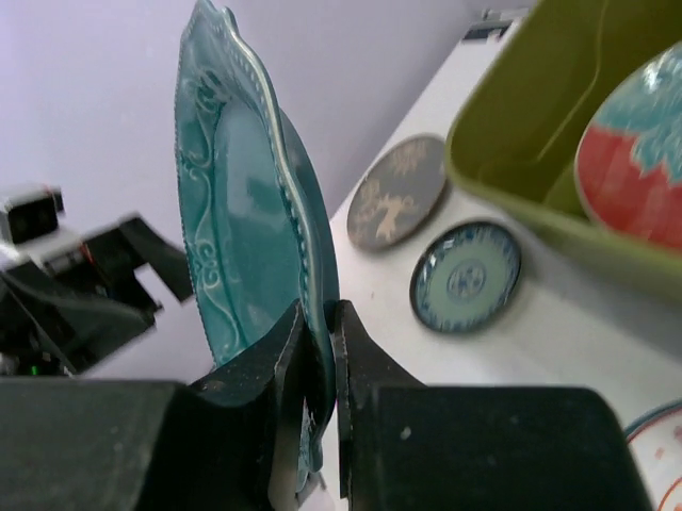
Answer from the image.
1. How long would a straight line from the surface at [167, 34] to the surface at [489, 130] be in centimeters? Roughly is fine.
53 cm
2. What distance separates the surface at [587, 51] from the camera in centimeters? Roughly is fine.
39 cm
3. Check whether the distance from the camera to the surface at [563, 248] is below 15 cm. (yes/no)
no
